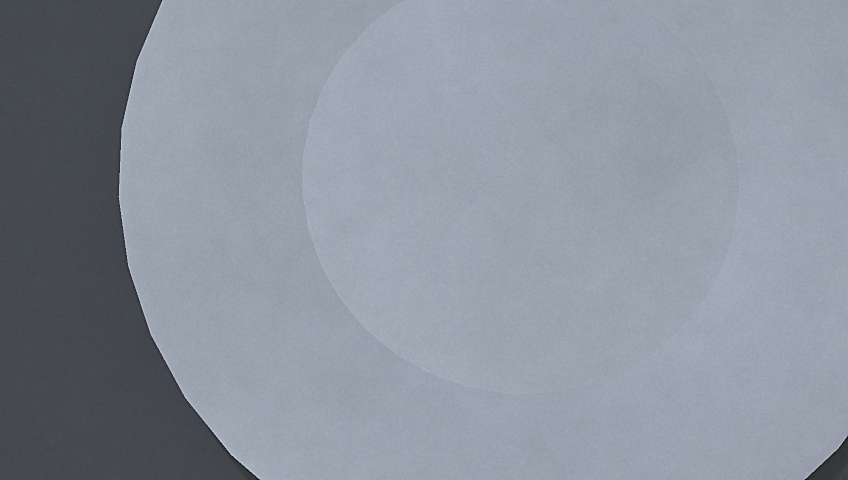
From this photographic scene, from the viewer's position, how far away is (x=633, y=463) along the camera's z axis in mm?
245

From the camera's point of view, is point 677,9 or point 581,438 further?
point 677,9

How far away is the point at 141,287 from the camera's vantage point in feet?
0.803

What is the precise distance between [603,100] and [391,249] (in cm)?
6.9

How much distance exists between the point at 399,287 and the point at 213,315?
0.047 meters

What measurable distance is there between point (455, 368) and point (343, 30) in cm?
9.5

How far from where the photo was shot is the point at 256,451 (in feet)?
0.782

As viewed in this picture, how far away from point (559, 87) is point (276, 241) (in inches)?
3.35

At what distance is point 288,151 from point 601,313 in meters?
0.091

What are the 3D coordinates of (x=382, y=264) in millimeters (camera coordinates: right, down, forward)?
(-11, 6, 262)

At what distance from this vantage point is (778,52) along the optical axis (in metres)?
0.265

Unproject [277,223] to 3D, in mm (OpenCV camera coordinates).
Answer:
(-38, -4, 261)

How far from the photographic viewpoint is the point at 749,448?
241 mm

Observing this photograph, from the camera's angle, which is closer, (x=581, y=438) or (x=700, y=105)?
(x=581, y=438)

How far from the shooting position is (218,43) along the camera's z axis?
10.29 inches

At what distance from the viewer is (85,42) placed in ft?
0.910

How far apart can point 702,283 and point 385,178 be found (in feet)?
0.283

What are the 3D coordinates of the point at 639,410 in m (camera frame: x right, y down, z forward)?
(0.053, 0.042, 0.251)

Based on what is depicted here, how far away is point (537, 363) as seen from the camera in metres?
0.258

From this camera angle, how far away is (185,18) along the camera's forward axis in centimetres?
25.9
